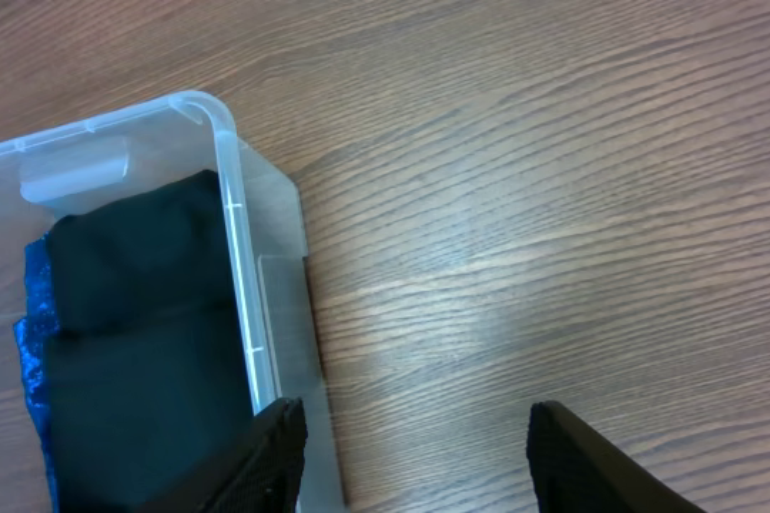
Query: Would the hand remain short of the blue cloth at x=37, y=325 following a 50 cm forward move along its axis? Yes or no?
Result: no
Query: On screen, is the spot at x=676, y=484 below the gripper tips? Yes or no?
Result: yes
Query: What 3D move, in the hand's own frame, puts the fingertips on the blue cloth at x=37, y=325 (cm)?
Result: left: 29.9; down: 13.0; forward: 23.1
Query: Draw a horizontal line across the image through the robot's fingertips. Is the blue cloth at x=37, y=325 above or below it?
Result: above
